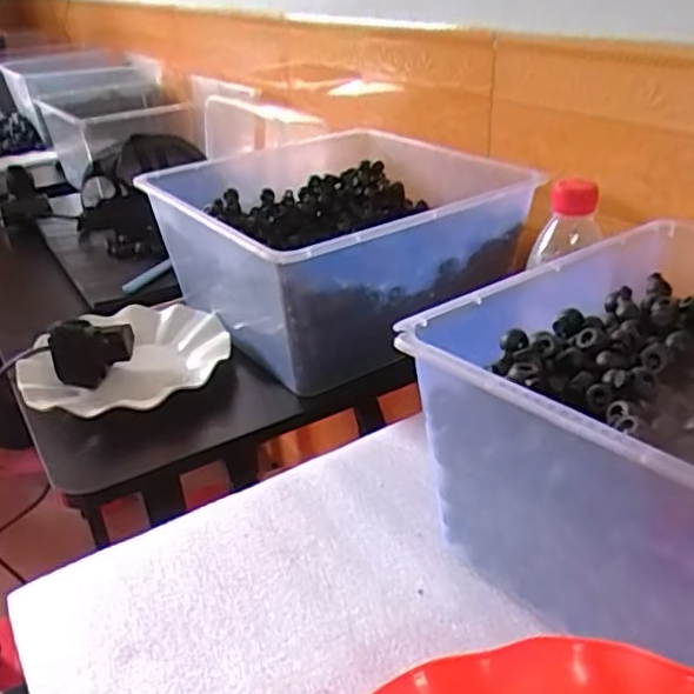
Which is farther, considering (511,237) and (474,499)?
(511,237)

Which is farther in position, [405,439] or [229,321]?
[229,321]

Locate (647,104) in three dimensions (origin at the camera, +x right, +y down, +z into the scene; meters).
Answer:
(0.250, -0.202, 0.588)

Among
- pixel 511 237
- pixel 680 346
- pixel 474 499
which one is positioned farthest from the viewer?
pixel 511 237

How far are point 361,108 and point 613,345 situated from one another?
60.6 cm

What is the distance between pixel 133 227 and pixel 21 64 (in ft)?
2.28

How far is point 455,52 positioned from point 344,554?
0.55 m

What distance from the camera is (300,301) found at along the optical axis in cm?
55.6

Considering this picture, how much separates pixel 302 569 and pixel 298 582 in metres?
0.01

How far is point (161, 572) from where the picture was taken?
1.417 feet

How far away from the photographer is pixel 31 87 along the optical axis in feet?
4.05

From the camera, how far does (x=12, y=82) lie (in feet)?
4.08

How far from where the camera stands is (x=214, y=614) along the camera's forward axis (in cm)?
40.1

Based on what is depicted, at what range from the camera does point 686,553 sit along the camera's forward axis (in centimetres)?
29.0

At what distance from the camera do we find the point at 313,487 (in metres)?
0.49

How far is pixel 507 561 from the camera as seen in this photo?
395mm

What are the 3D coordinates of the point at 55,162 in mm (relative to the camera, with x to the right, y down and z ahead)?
(-479, -303, 1165)

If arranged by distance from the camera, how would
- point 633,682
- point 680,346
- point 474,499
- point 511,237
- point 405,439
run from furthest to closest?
1. point 511,237
2. point 405,439
3. point 680,346
4. point 474,499
5. point 633,682

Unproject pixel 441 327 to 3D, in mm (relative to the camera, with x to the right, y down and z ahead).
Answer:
(53, -11, 397)

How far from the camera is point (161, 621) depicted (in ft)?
1.30

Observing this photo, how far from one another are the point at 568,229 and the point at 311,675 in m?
0.35

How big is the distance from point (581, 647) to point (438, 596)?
0.12 meters

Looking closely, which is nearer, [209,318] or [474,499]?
[474,499]
